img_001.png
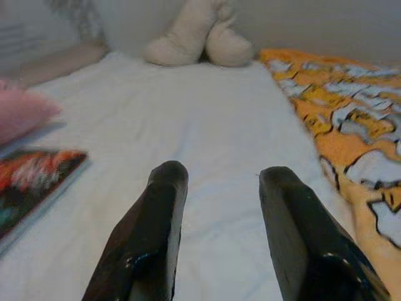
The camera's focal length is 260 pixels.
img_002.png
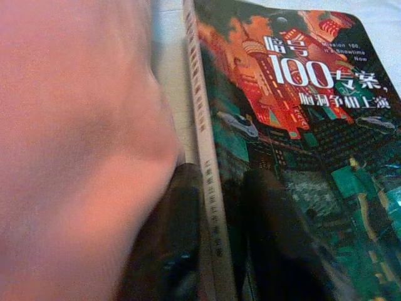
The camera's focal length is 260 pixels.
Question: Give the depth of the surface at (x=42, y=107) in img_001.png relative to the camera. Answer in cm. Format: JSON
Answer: {"result_cm": 52.5}

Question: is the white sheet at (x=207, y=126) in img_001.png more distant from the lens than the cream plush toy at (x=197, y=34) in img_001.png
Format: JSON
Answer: {"result": false}

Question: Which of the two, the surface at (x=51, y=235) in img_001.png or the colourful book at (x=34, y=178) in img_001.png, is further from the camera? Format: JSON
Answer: {"result": "colourful book at (x=34, y=178) in img_001.png"}

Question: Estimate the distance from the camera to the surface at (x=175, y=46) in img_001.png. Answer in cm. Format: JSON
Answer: {"result_cm": 107.1}

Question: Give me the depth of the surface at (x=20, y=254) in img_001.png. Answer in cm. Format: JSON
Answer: {"result_cm": 30.8}

